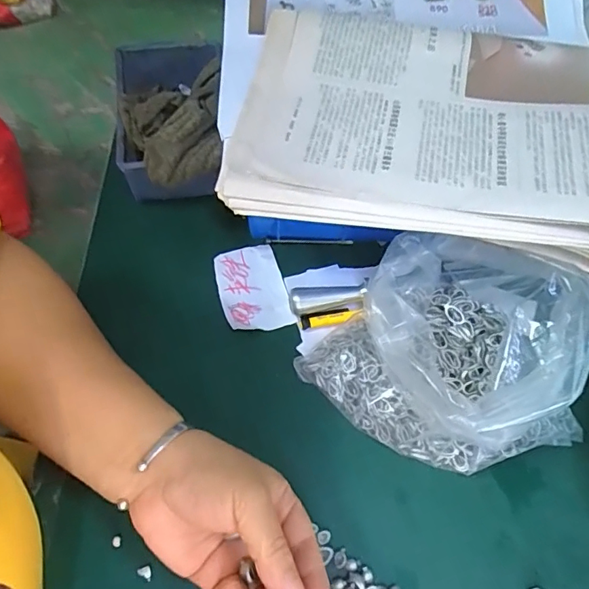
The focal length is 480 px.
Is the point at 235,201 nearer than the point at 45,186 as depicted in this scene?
Yes

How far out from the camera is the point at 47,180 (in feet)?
4.544

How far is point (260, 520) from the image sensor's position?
249mm

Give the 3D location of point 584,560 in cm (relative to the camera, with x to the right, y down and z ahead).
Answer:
(19.2, 17.6, 31.8)

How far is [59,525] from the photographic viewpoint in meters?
0.315

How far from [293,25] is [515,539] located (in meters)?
0.415

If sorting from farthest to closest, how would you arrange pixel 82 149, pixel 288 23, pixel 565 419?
pixel 82 149 → pixel 288 23 → pixel 565 419

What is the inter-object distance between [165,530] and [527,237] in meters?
0.273

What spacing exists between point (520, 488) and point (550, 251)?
16.7 cm

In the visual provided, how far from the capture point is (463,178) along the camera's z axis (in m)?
0.314

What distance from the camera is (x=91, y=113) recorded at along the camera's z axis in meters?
1.625

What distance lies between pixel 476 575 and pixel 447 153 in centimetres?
27.8

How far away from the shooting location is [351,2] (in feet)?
1.327

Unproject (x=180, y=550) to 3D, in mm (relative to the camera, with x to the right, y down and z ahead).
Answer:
(-63, 140, 266)

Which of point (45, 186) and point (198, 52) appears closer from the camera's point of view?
point (198, 52)

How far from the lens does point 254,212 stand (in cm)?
31.9

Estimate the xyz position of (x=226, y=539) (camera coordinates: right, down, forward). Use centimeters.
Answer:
(-3.8, 13.9, 27.7)

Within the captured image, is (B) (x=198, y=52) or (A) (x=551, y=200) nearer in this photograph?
(A) (x=551, y=200)

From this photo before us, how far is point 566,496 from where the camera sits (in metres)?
0.337

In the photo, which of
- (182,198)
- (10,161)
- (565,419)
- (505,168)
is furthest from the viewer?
(10,161)

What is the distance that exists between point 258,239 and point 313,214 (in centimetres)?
10.7

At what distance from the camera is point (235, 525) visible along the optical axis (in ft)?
0.824

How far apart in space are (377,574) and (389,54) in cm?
36.8
